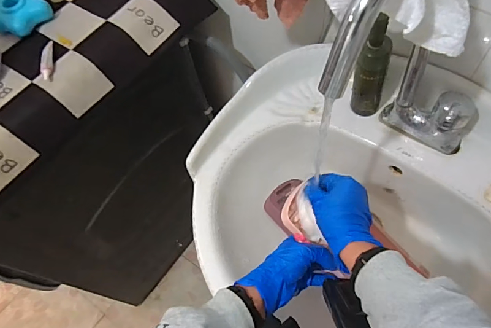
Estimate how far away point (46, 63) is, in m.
0.56
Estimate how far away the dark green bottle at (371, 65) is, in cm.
52.0
